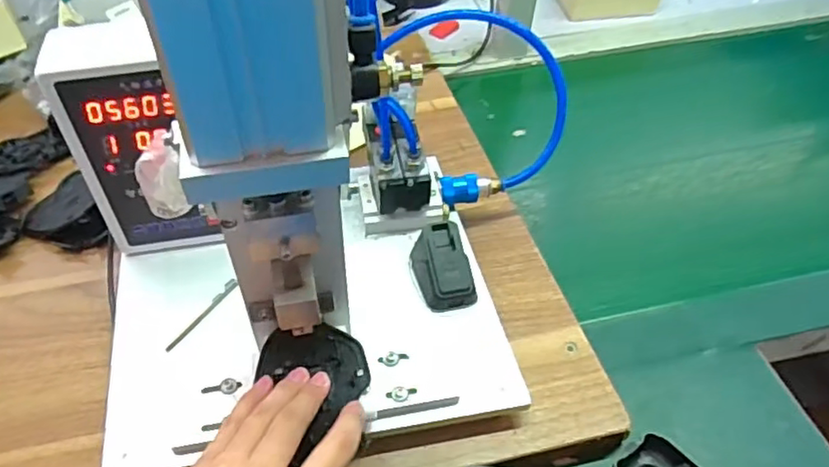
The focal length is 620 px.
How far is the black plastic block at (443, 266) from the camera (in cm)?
49.6
